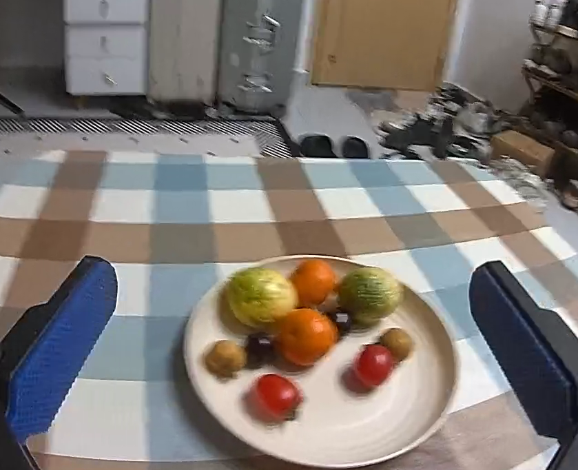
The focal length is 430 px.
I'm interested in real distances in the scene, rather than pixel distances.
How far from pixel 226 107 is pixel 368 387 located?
1.65 metres

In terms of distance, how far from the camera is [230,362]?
0.937ft

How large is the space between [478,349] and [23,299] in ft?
1.29

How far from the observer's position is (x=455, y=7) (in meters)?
2.20

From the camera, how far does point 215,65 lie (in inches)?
65.24

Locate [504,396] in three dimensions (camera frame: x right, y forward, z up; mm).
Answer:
(170, 296, -141)

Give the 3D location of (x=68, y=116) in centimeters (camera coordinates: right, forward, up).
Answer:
(-96.2, 161.2, 46.8)

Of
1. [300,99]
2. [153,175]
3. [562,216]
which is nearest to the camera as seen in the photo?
[153,175]

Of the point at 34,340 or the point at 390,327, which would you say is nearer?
the point at 34,340

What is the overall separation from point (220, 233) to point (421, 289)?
208 mm

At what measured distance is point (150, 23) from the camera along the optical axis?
1.47m

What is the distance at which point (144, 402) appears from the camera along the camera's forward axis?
0.27 metres

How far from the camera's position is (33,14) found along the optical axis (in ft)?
5.36

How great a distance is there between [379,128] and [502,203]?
4.579 feet

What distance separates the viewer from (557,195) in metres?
1.50

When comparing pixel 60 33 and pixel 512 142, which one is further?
pixel 60 33

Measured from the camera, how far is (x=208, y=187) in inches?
19.76

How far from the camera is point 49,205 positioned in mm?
423

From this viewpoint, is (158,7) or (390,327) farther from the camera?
(158,7)

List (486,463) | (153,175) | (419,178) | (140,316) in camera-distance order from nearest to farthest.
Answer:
(486,463), (140,316), (153,175), (419,178)

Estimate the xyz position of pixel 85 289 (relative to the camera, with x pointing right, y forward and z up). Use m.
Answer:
(-0.050, 0.097, -0.016)

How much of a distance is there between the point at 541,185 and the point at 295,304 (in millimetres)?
1384

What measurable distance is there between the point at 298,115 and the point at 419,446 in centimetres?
181.2
